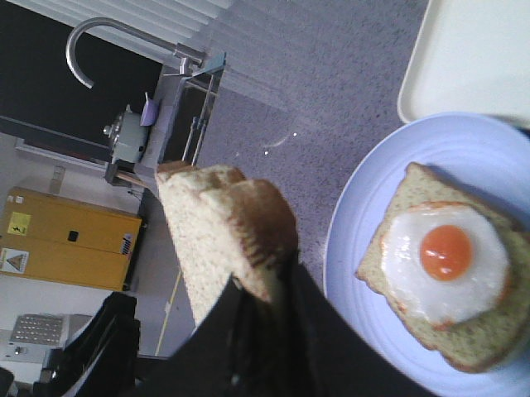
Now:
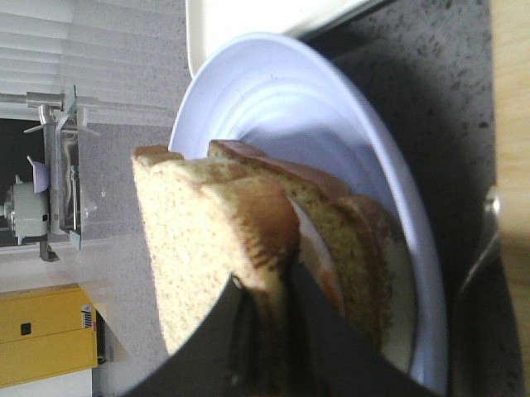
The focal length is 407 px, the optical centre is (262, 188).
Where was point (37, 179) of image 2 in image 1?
[147, 114]
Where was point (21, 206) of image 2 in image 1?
[124, 132]
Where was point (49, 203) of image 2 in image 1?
[148, 137]
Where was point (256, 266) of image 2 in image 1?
moved
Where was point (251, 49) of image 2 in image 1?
[481, 122]
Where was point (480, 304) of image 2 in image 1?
out of view
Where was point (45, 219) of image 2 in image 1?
[140, 150]
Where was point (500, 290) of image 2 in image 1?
out of view
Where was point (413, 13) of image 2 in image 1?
out of view
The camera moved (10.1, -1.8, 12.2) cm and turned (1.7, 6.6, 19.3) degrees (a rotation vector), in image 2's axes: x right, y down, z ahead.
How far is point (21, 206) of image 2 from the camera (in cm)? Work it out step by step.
In image 1: (124, 132)
Lens distortion: small
Corrected for the turn = (124, 132) rotated by (-1.7, -6.6, -19.3) degrees = (61, 201)
Parallax in x = 61 − 21 = 40 px
Pixels from centre = 61 − 262 = -201 px
Depth = (focal length × move right − pixels from centre × move ahead) ÷ parallax = (407 × 10.1 − (-201) × 12.2) ÷ 40 = (4110.7 − (-2452.2)) ÷ 40 = 6562.9 ÷ 40 = 164.1 cm
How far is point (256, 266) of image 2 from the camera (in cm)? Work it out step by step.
In image 1: it moved, so can't triangulate
Depth by eye ≈ 9.8 cm
